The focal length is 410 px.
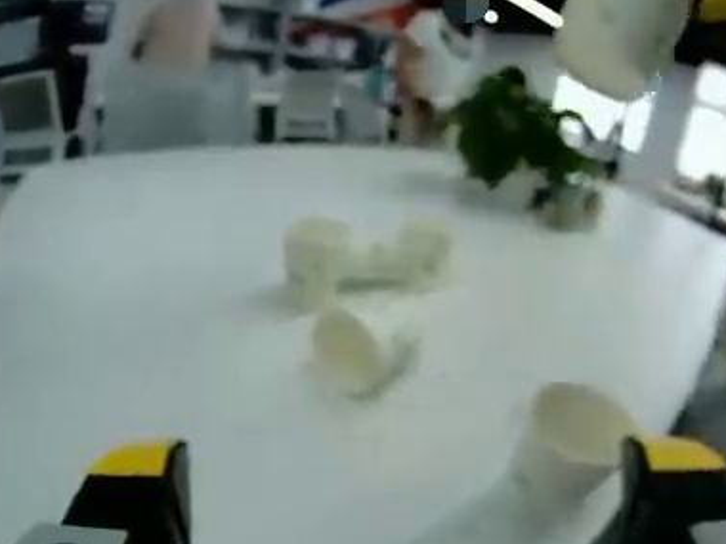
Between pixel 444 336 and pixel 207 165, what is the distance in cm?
75.8

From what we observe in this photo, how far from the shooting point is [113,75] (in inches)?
37.01

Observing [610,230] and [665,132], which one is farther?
[665,132]

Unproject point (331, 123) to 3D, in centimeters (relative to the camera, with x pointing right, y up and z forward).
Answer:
(-25.5, 114.7, 299.6)

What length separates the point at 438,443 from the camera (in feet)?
0.952

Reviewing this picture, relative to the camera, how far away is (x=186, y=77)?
106.9 centimetres

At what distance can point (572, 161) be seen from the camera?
0.797 metres

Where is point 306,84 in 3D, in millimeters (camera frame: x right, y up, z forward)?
(-442, 1401, 2815)

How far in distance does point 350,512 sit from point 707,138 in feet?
18.465

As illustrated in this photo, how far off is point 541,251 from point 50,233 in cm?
85.2

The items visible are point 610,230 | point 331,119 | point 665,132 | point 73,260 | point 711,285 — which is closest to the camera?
point 73,260

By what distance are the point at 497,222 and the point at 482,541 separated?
0.703 metres

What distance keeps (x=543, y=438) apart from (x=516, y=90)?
87.0 cm

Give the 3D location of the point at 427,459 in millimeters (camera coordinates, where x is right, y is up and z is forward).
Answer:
(46, -139, 277)

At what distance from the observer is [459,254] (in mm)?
634

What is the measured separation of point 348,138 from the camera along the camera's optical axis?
2829 mm

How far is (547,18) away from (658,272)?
17.693 ft

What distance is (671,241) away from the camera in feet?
3.344

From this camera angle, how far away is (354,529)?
8.58 inches

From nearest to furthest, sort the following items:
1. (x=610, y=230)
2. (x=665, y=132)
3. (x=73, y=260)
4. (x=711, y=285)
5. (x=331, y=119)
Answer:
1. (x=73, y=260)
2. (x=711, y=285)
3. (x=610, y=230)
4. (x=331, y=119)
5. (x=665, y=132)

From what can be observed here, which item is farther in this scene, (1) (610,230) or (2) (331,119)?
(2) (331,119)

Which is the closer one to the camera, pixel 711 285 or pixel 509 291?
pixel 509 291

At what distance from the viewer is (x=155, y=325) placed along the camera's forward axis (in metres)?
0.367
